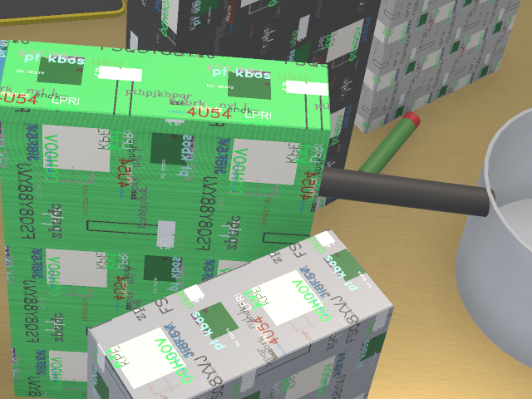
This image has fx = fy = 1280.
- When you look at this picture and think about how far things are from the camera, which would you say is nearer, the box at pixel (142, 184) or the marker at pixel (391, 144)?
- Looks like the box.
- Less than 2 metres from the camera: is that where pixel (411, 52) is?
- Yes
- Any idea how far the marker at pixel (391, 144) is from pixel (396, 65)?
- Straight line: 0.069 metres.
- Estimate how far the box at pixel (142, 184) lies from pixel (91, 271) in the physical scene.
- Roughly 0.089 metres.
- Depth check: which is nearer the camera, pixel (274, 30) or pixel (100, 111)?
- Pixel (100, 111), it seems.
